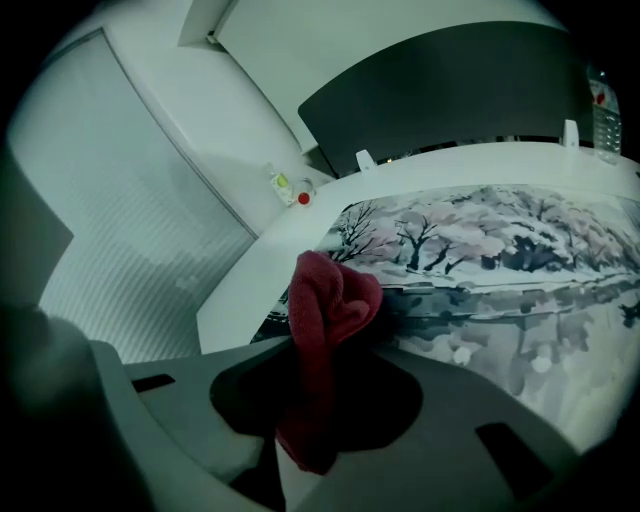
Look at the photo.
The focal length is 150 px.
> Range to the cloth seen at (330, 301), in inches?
Estimated at 3.7in.
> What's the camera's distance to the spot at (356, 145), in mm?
Maybe 342mm.
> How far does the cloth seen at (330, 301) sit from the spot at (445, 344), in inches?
Approximately 3.2in.
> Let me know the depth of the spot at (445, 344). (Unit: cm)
Roughly 7.1cm from the viewpoint.
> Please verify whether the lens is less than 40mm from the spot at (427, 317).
nope
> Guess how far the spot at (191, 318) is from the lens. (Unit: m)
It's 0.388m away.
